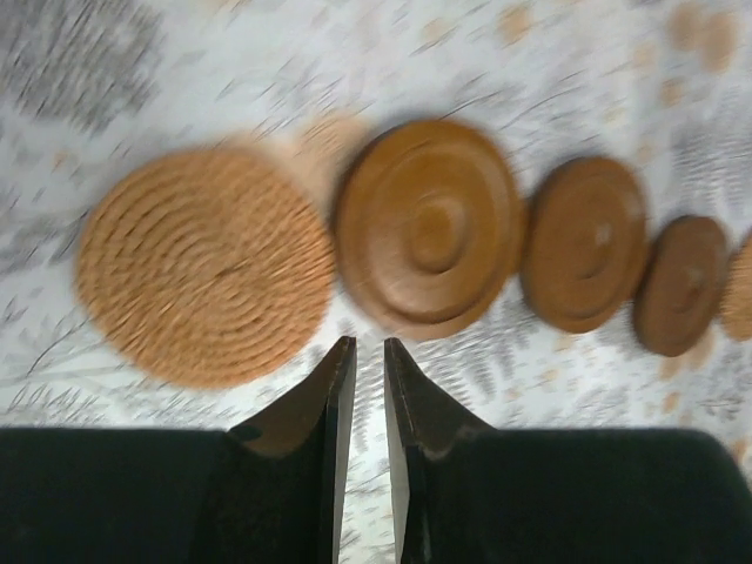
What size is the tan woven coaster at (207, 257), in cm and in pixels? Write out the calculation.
Actual span: about 9.8 cm
Edges: (128, 177), (286, 360)
Apparent span = sqrt((286 - 128)^2 + (360 - 177)^2) = 242 px
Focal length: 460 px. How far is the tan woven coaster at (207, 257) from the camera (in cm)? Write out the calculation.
Depth = focal length * actual span / apparent span = 460 * 9.8 / 242 = 18.6 cm
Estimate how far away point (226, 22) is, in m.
0.169
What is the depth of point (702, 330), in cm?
36.3
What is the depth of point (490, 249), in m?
0.243
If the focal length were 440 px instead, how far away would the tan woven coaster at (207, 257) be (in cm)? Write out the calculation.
Depth = focal length * actual span / apparent span = 440 * 9.8 / 242 = 17.8 cm
